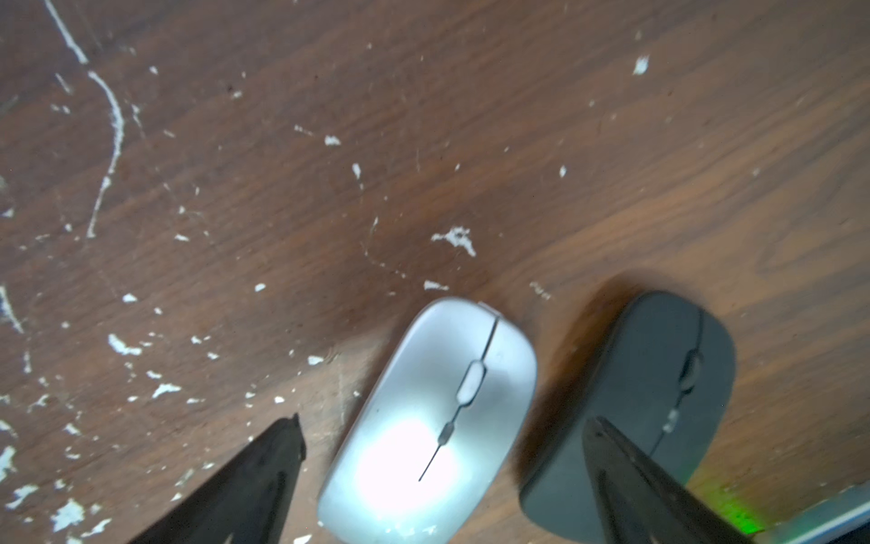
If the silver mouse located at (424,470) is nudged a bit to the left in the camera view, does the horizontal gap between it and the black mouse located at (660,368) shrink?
no
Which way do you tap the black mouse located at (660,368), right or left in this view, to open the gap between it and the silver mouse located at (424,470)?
right
